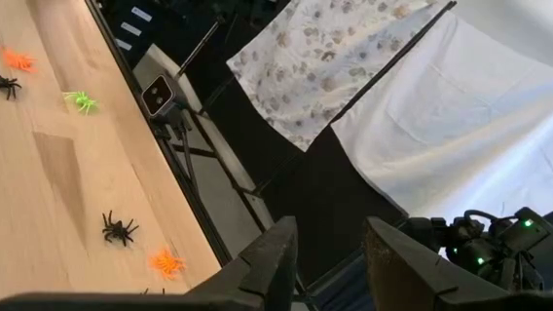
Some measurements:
To get the orange spider at x=167, y=263 out of the picture by the shortest sideways route, do I slide it right or left?
A. right
B. left
-> B. left
Does hugging the left side of the frame give less or more clearance from the green spider at x=85, y=102 than hugging the right side?
A. more
B. less
-> B. less
If you pan a magnifier upward starting at the photo's bottom edge, which of the orange spider at x=167, y=263 or the green spider at x=85, y=102 does it pass over first?
A. the green spider
B. the orange spider
-> B. the orange spider
In top-left-origin pixel coordinates, is the y of the green spider at x=85, y=102 minus the y of the orange spider at x=167, y=263 negative or positive?
A. negative
B. positive
-> A. negative
